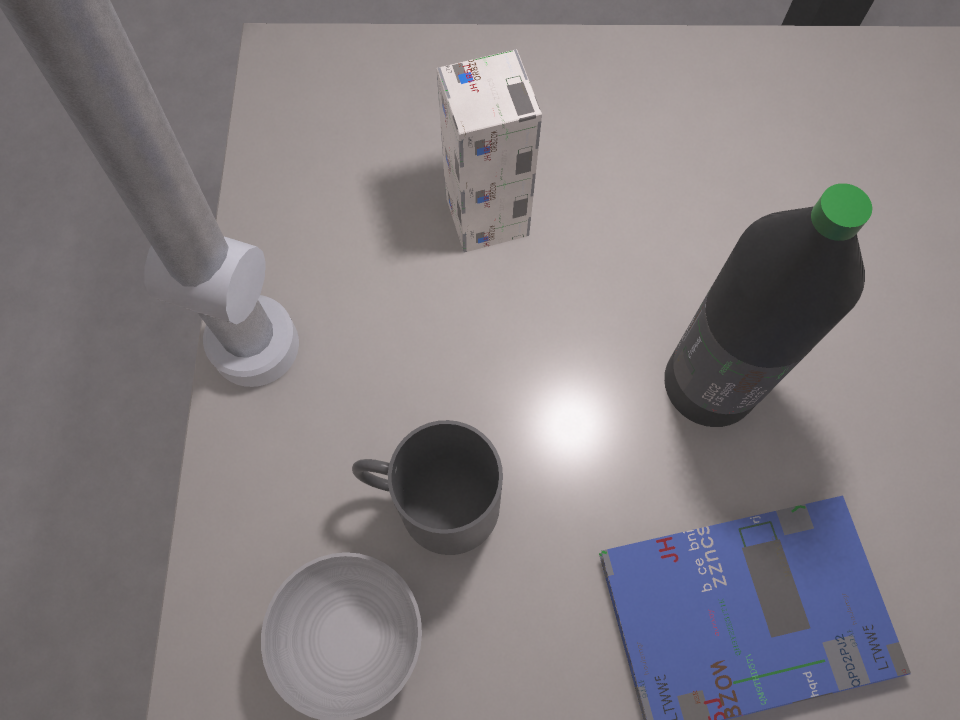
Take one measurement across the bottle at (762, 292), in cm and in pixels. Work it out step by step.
Physical span: about 8.6 cm
Opposite edges: (728, 258), (815, 345)
Apparent span = sqrt((815 - 728)^2 + (345 - 258)^2) = 123 px
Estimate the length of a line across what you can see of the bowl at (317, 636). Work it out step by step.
Physical span: about 12.6 cm
Opposite edges: (261, 636), (421, 636)
Apparent span = 421 - 261 = 160 px
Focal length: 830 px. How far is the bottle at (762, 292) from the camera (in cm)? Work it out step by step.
Distance from the camera = focal length * physical span / apparent span = 830 * 8.6 / 123 = 58.0 cm
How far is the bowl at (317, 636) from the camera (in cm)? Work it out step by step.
Distance from the camera = focal length * physical span / apparent span = 830 * 12.6 / 160 = 65.4 cm
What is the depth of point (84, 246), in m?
1.883
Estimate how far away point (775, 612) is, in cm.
69.2
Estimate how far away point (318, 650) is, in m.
0.693
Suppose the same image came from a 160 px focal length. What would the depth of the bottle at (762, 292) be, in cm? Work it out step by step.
Distance from the camera = focal length * physical span / apparent span = 160 * 8.6 / 123 = 11.2 cm
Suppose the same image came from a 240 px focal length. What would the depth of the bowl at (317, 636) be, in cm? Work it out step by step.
Distance from the camera = focal length * physical span / apparent span = 240 * 12.6 / 160 = 18.9 cm
